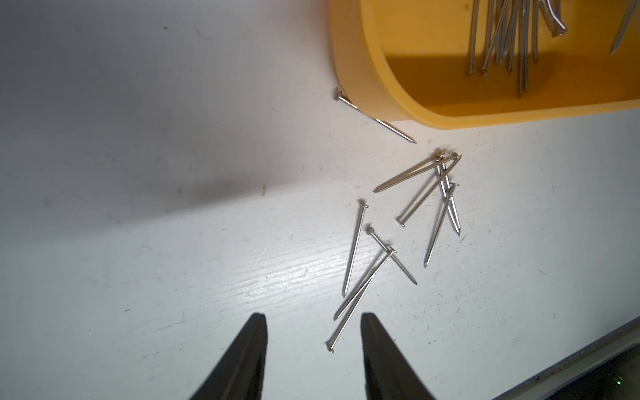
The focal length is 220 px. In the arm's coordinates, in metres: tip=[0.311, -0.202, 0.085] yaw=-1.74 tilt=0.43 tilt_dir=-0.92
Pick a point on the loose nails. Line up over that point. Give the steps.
Loose nails: pixel (414, 209)
Going straight down, the gripper lands at: (286, 252)
Error right in the image ≈ 0.109 m
Error up in the image ≈ 0.024 m
Image right, in the arm's axes = (cos(yaw), sin(yaw)) = (cos(-1.74), sin(-1.74)) = (-0.168, -0.986)
Image up, in the arm's axes = (-sin(yaw), cos(yaw)) = (0.986, -0.168)
Move = error right × image right + error up × image up = 0.109 × (-0.168, -0.986) + 0.024 × (0.986, -0.168) = (0.005, -0.112) m
Target = tip + move = (0.311, -0.202) + (0.005, -0.112) = (0.316, -0.314) m
Distance to move = √(0.005² + (-0.112)²) = 0.112 m
Lined up to begin with (within 0.02 m)? 0.112 ≥ 0.02, so no
